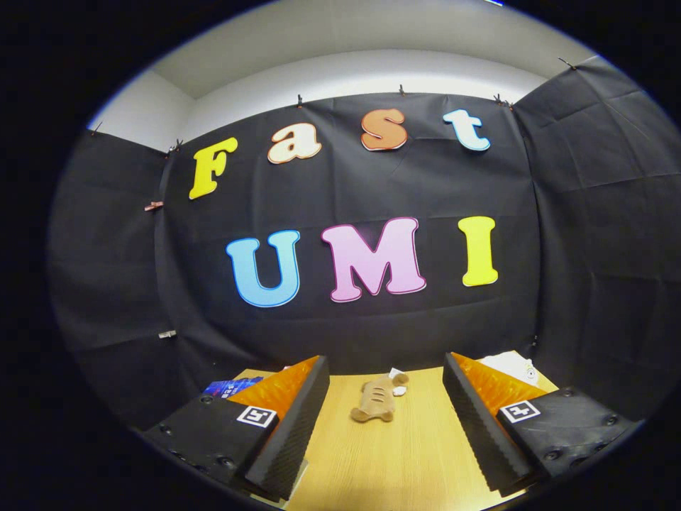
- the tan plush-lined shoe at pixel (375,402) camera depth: 497 mm.
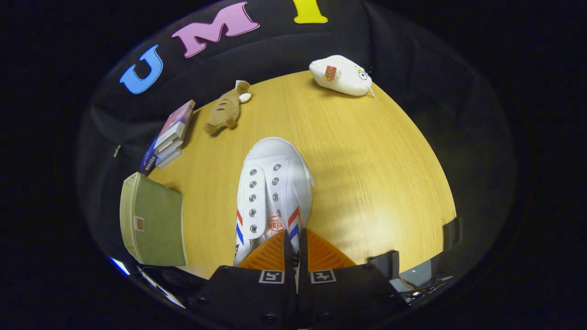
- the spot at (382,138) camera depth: 286 mm.
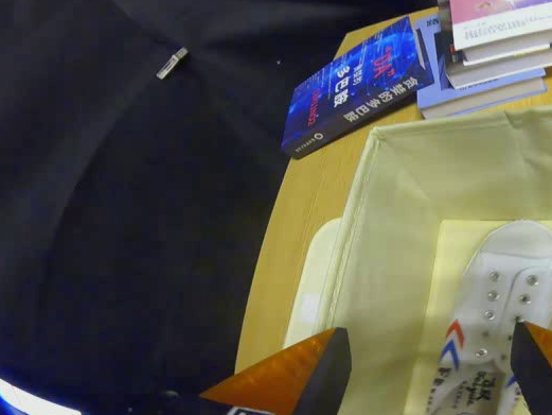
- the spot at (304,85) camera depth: 593 mm.
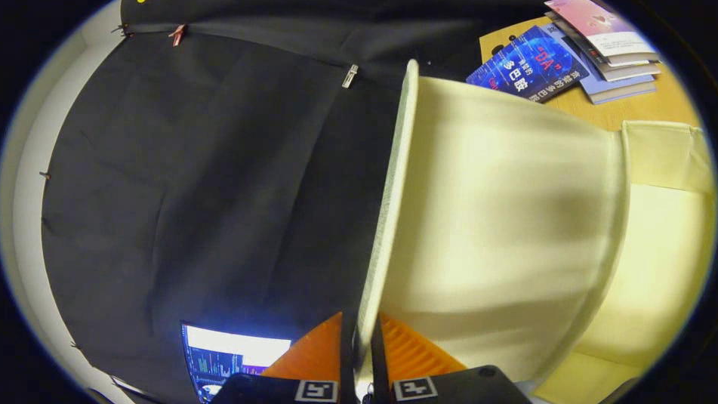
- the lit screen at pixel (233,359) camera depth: 524 mm.
